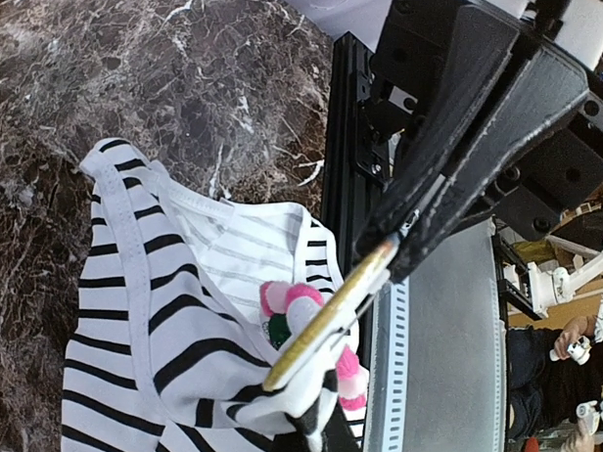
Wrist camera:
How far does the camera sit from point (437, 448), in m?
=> ~0.357 m
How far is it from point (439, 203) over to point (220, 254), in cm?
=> ~20.6 cm
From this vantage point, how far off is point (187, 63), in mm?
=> ~281 mm
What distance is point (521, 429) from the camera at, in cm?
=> ~71.0 cm
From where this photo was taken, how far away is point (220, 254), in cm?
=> ~24.6 cm
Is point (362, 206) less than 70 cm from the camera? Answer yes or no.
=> Yes
